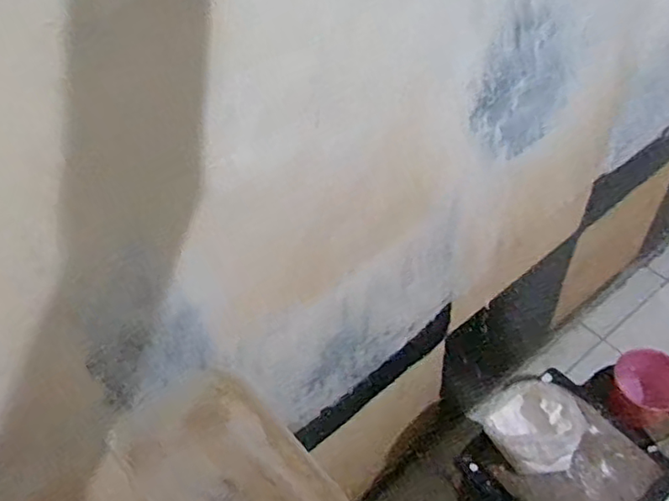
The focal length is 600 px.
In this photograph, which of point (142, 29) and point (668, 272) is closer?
point (142, 29)

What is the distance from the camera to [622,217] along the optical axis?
1.595m

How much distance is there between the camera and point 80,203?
1.505 feet

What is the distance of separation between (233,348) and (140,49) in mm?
385

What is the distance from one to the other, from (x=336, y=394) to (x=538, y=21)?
1.969 feet

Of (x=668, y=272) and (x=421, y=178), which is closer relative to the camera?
(x=421, y=178)

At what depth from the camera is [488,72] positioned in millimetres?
710

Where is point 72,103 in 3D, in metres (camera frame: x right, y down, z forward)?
(-0.180, -0.101, 0.414)

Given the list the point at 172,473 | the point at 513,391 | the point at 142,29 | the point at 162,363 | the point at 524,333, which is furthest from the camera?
the point at 524,333

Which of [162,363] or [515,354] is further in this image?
[515,354]

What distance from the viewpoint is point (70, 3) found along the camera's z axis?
1.226ft

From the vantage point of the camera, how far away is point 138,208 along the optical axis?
482 millimetres

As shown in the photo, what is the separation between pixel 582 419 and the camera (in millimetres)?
1083

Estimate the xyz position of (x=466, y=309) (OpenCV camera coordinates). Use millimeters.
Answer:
(237, 106, 1082)

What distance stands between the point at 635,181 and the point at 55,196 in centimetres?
112.0

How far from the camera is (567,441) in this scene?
1.049m

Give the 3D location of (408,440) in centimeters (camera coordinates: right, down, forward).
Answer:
(17.0, 44.0, 139.3)

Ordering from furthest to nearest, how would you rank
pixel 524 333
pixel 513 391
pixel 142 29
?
1. pixel 524 333
2. pixel 513 391
3. pixel 142 29

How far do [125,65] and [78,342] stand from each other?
0.260m

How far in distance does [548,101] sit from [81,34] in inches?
25.68

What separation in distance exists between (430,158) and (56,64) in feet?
1.511

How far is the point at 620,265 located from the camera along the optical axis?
1685 millimetres

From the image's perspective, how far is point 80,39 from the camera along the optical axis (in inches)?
15.32
